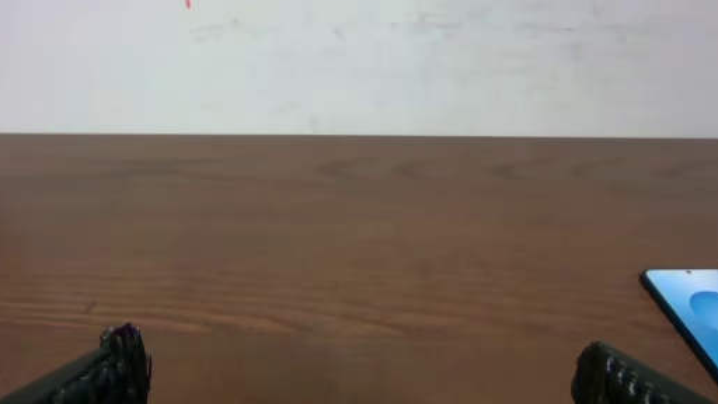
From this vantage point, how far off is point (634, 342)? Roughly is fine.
31 cm.
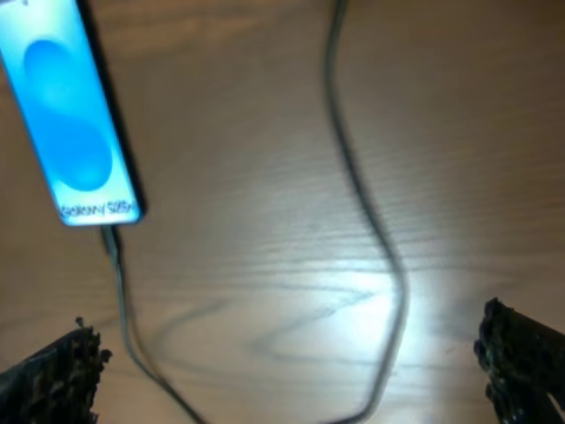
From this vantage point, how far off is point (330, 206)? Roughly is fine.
25 cm.
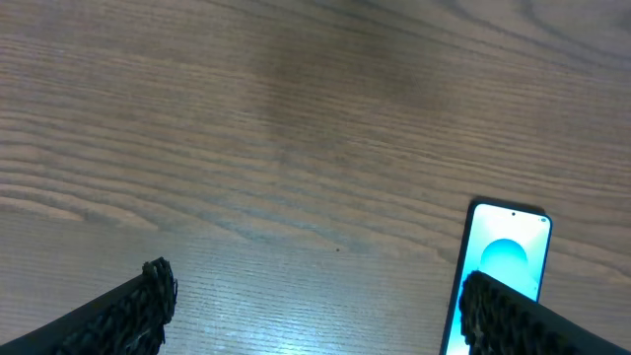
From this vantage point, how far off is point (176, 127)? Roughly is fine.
27 cm.
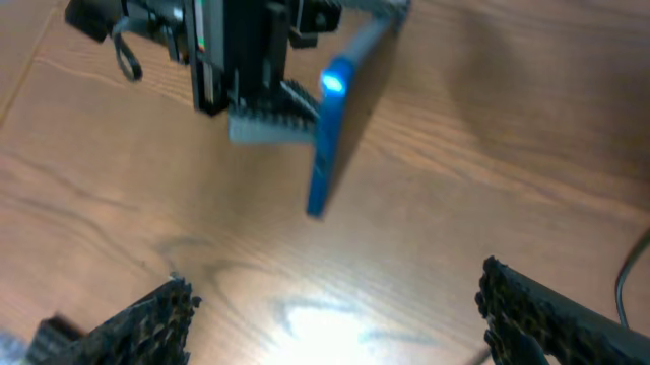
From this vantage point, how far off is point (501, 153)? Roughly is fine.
37 cm.
